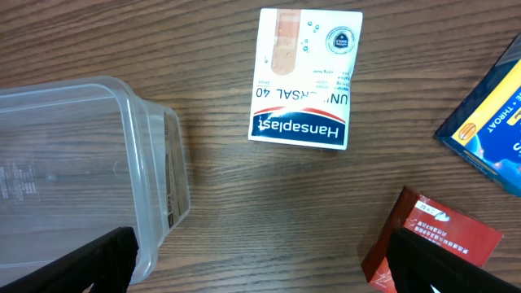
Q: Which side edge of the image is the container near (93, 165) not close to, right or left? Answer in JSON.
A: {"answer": "right"}
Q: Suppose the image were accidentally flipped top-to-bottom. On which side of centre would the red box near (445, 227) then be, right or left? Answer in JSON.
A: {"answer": "right"}
